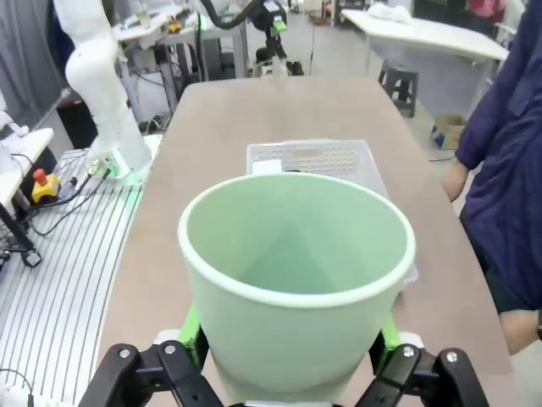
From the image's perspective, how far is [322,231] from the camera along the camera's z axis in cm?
12.7

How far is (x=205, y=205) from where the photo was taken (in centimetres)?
10.6

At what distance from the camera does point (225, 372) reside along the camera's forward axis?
9.9 cm

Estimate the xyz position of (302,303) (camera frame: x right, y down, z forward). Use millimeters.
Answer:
(8, 20, 64)

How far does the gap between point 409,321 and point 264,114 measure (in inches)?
23.03

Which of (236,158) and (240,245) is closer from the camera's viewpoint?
(240,245)

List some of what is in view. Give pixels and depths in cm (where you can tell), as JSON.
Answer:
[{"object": "basket", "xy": [312, 157]}, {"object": "cup", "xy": [297, 270], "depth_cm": 13.8}]

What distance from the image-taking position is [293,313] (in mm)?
66

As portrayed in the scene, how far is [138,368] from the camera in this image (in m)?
0.09

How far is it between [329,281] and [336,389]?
4.9cm

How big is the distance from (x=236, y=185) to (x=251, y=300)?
5.8 cm

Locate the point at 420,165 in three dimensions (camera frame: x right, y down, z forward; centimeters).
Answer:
(28.1, -8.6, 51.2)

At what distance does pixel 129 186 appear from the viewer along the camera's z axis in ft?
2.23

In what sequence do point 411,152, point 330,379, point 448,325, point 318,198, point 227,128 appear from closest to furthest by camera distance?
point 330,379
point 318,198
point 448,325
point 411,152
point 227,128

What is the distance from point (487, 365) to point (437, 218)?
0.24 meters

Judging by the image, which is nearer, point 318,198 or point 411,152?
point 318,198

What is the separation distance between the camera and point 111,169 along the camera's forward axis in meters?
0.70

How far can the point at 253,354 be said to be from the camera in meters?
0.08
